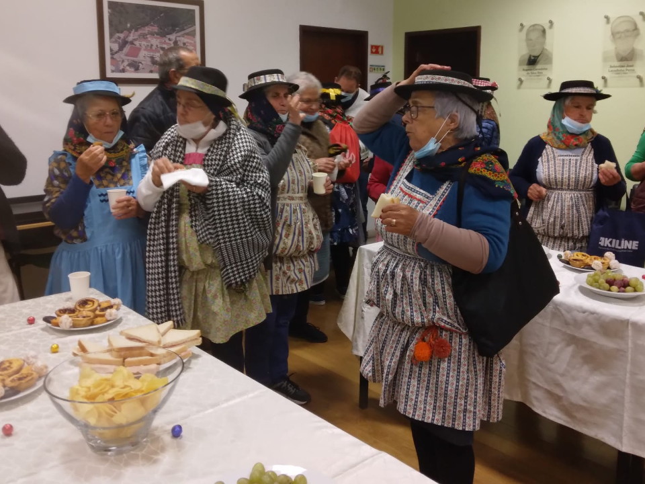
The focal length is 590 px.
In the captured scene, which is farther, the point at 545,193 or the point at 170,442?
the point at 545,193

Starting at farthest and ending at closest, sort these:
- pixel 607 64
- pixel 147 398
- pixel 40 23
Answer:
pixel 607 64 > pixel 40 23 > pixel 147 398

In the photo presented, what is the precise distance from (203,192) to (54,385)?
1.04 meters

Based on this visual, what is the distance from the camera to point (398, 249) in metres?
1.73

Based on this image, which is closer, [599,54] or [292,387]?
[292,387]

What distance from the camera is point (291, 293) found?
2877mm

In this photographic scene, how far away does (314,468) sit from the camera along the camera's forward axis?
3.33 feet

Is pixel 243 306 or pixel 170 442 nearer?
pixel 170 442

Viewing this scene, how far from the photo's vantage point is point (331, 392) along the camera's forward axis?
3099mm

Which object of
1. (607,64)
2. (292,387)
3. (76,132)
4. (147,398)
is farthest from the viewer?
(607,64)

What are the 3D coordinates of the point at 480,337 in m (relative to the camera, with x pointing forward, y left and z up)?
(1.59, -0.43, -0.26)

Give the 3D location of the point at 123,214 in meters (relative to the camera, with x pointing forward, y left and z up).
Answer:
(2.11, 0.71, 0.10)

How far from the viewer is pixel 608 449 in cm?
251

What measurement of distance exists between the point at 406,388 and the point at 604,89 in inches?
159

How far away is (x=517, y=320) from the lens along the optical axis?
1.61 meters

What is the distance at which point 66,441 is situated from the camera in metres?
1.11

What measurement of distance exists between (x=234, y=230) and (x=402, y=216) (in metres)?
0.81

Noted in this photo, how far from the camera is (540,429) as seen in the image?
8.80 feet

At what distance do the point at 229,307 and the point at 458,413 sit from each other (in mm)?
957

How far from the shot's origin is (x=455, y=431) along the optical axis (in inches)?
66.9

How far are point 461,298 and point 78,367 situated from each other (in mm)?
966

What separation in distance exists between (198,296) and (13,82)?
2469 millimetres

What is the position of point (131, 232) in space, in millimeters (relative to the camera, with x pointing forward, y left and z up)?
(2237, 727, 35)
